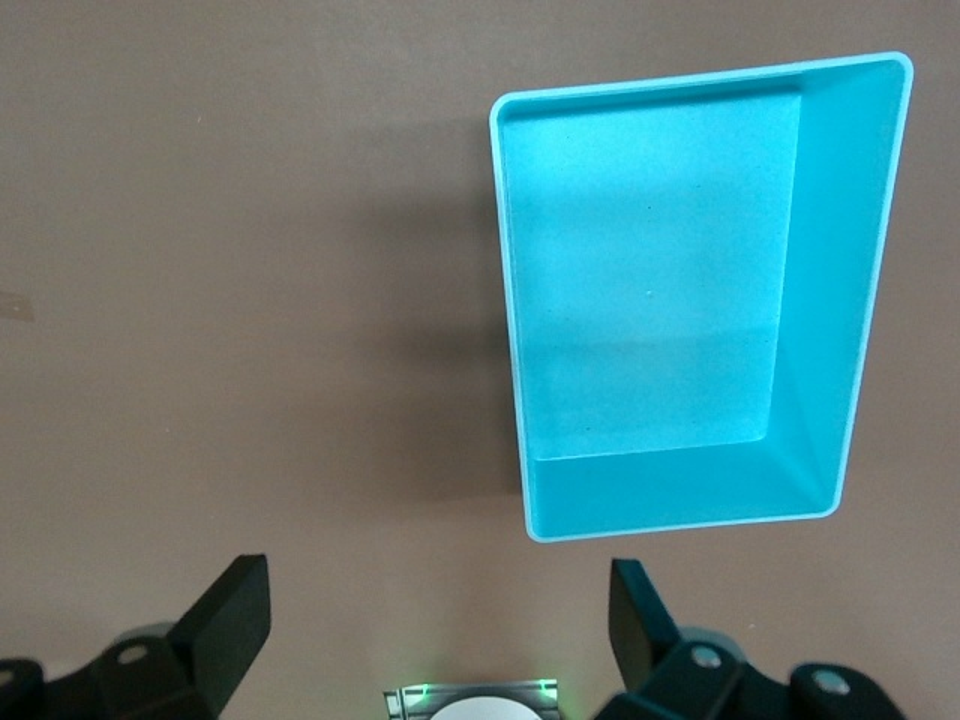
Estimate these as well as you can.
> Is the blue box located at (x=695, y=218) inside 50 centimetres of the manipulator's finger tips? (yes/no)
Yes.
